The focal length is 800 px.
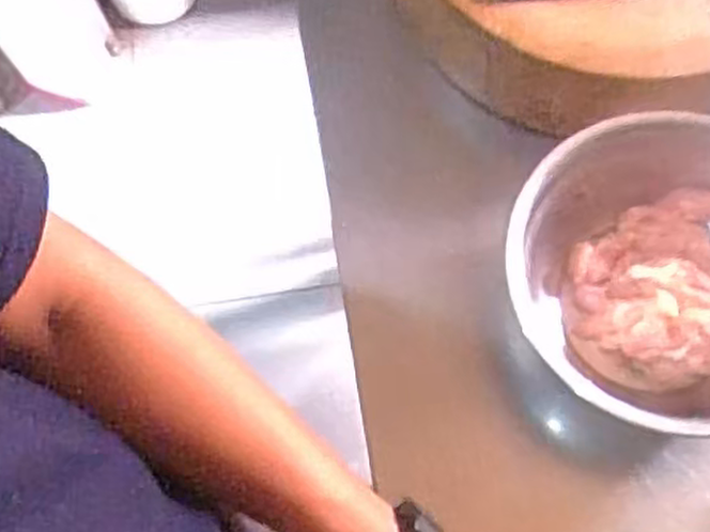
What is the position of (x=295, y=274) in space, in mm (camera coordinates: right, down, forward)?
(-118, 18, 1654)

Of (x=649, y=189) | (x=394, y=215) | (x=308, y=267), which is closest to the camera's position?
(x=649, y=189)

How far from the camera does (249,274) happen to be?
5.535 ft

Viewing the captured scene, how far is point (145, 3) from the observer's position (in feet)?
5.587

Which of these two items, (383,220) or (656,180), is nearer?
(656,180)

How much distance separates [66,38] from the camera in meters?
1.670

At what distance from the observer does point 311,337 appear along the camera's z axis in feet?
5.144

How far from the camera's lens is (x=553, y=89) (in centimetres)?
63.9

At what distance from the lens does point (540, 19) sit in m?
0.637

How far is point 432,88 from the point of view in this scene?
694mm

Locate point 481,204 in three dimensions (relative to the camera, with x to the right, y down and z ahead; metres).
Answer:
(0.108, -0.051, 0.675)

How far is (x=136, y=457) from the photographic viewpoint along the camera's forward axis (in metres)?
0.419

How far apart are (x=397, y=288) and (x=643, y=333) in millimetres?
207

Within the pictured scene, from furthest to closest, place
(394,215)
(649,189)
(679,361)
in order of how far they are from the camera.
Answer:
(394,215), (649,189), (679,361)

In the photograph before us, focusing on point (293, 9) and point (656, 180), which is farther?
point (293, 9)

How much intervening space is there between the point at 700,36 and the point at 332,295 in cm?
104.1

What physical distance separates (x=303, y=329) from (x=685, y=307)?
108.0 cm

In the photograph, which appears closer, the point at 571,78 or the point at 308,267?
the point at 571,78

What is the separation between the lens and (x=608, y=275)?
2.016 feet

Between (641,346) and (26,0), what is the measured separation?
1.415 metres

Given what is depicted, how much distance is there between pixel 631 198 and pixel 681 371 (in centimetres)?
14.6

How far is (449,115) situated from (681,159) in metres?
0.194

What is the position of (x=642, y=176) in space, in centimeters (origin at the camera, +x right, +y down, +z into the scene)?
(22.8, -7.0, 62.5)
